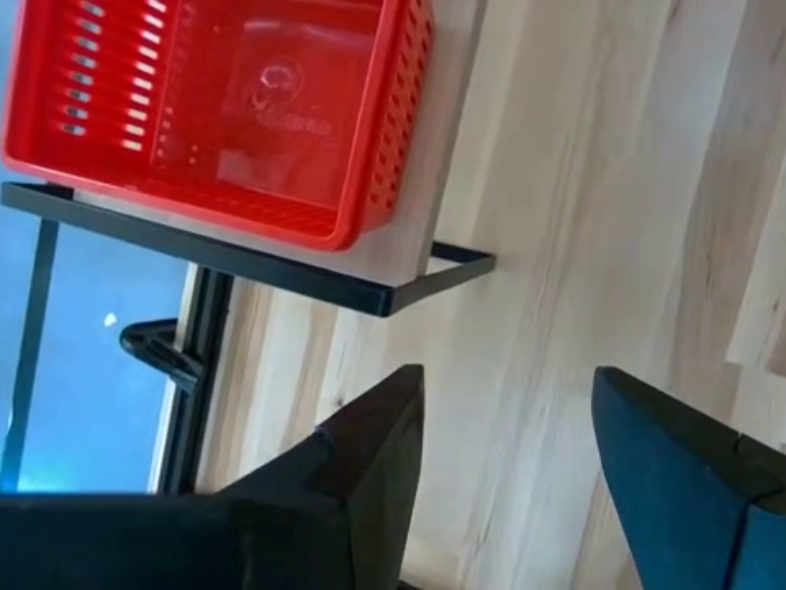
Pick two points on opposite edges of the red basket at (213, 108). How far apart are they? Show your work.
True size ≈ 15.8 cm
Edge pixels: (5, 125), (411, 125)
Size in the image = 411 - 5 = 406 px
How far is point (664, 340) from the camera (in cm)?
34.4
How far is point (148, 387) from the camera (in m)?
1.510
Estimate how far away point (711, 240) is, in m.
0.335
